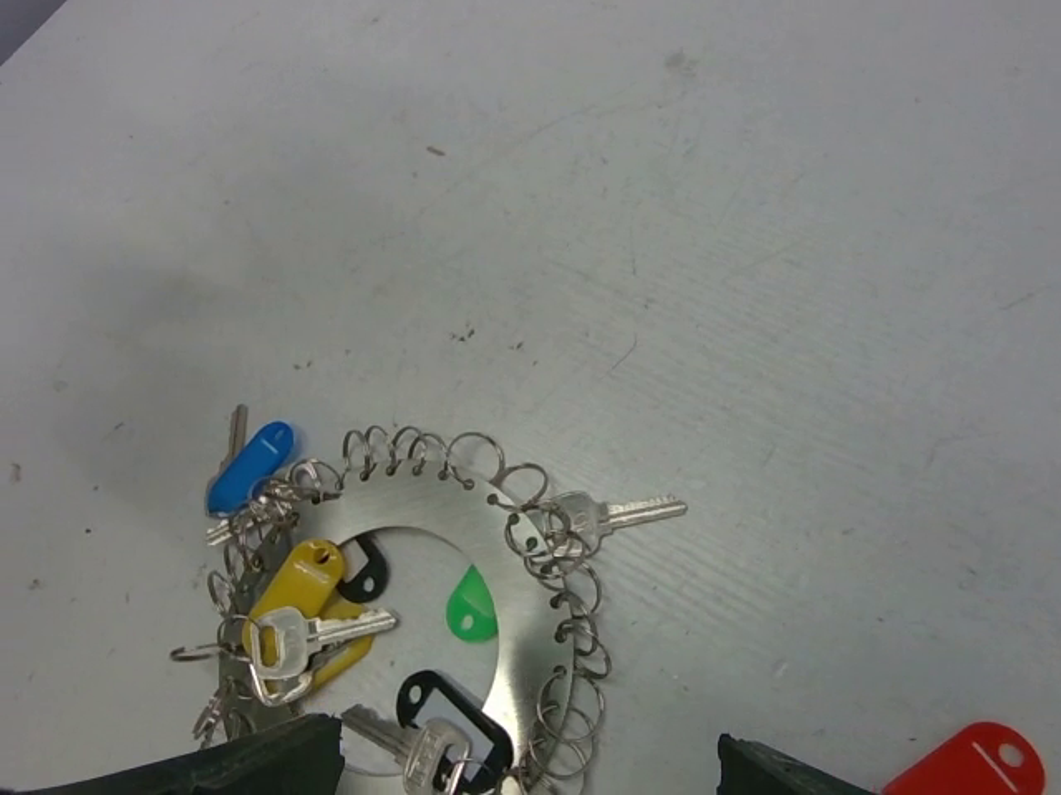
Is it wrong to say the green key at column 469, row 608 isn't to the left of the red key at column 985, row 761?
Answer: Yes
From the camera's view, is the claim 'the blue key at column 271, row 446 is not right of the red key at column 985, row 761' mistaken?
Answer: No
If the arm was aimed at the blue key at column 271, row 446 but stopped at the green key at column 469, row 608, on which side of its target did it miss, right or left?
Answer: Right
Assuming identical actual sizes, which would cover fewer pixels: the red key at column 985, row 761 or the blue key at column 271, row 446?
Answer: The blue key
